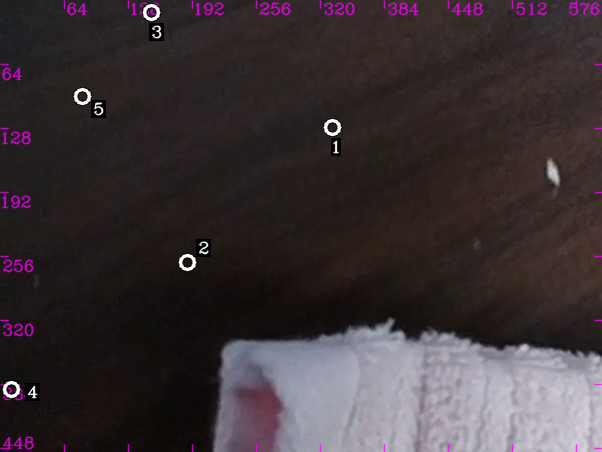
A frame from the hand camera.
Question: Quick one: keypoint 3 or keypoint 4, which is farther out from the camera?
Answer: Keypoint 3.

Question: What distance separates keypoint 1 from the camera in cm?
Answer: 11.2 cm.

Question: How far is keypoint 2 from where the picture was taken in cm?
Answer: 10.2 cm.

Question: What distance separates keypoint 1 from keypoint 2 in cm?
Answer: 3.8 cm.

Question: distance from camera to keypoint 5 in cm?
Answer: 10.7 cm.

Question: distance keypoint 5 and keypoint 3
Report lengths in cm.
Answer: 2.3 cm.

